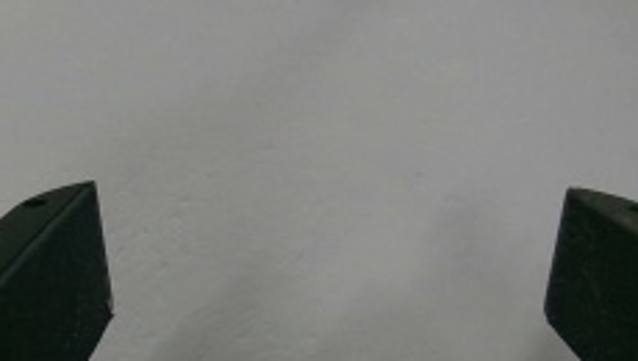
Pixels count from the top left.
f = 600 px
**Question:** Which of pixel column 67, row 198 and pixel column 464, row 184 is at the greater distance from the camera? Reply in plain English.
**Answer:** pixel column 464, row 184

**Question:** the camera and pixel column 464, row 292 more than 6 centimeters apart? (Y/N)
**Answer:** Y

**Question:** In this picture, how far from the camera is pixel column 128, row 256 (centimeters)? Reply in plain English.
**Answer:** Maybe 13.5 centimeters.

